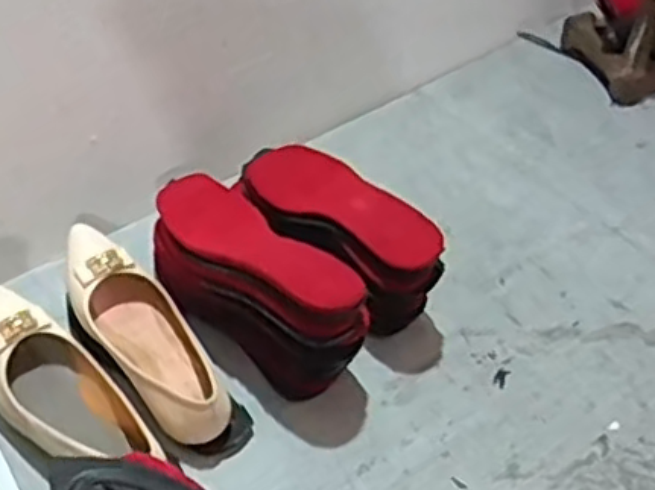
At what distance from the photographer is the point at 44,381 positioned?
2.469 feet

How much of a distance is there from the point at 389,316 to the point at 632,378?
215 millimetres

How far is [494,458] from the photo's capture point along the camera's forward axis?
713mm

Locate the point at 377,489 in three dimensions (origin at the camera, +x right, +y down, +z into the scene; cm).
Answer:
(3.8, 19.5, 69.4)

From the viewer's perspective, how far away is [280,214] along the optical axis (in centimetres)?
81.3

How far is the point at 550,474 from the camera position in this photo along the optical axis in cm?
70.6

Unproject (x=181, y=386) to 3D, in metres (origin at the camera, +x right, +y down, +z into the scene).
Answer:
(-0.128, 0.123, 0.740)

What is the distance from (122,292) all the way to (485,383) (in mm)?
341

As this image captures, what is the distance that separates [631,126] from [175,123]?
21.31 inches

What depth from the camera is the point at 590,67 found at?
1.15 metres

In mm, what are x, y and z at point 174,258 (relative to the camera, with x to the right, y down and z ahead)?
(-143, 13, 782)

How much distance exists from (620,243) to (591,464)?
11.13 inches

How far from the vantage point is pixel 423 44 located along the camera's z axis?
107.0 cm

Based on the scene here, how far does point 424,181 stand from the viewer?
98.5cm

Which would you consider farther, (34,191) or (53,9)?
(34,191)

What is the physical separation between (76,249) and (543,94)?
63.5 centimetres

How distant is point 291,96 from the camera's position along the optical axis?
3.204 feet

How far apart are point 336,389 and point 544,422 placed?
177mm

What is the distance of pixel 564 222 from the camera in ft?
3.08
